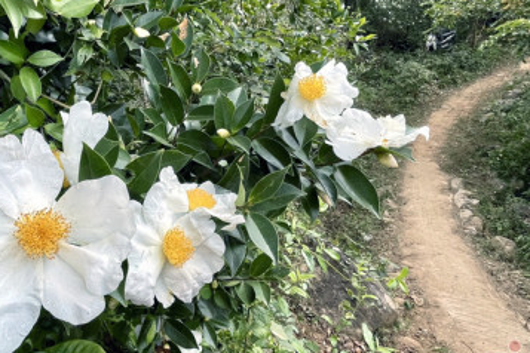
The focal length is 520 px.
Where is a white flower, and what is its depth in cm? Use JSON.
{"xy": [23, 243], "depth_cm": 23.3}
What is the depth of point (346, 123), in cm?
32.1
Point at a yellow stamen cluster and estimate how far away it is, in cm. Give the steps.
Location: (42, 233)
Edge pixels: (17, 239), (70, 226)
Size in the image = √((70 − 17)² + (239 − 226)²) = 55 px
Real size ≈ 2.5 cm
Distance = focal length × real size / size in the image = 520 × 2.5 / 55 = 23.6 cm
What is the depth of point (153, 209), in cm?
26.4
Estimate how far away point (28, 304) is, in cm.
22.4
